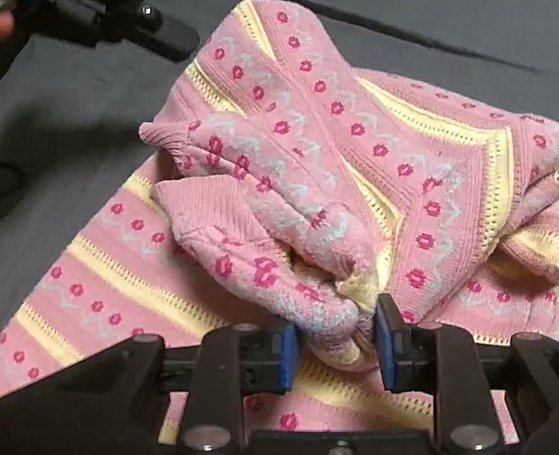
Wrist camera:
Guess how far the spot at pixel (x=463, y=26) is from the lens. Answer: 15.0in
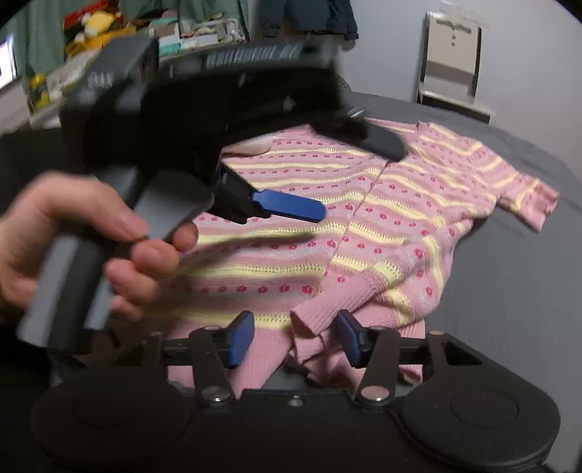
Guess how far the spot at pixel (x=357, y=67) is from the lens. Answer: 59.6in
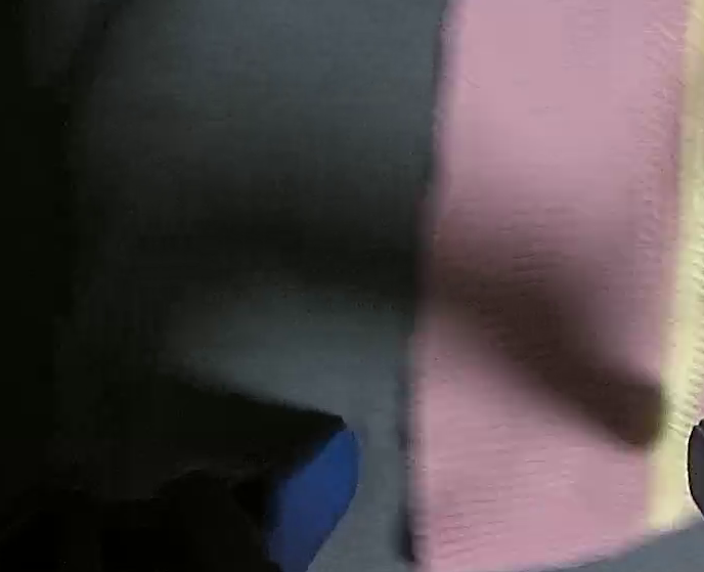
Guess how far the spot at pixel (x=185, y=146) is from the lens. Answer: 4.7in
